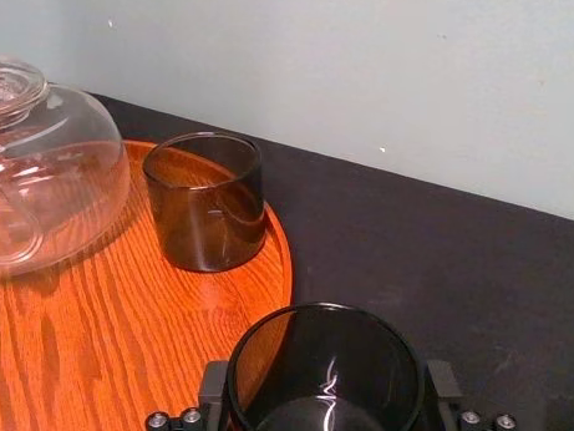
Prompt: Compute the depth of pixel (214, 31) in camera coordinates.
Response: 0.425 m

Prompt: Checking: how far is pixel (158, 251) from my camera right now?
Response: 0.302 m

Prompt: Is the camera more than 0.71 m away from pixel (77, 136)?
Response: No

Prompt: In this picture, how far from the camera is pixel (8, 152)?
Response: 0.258 m

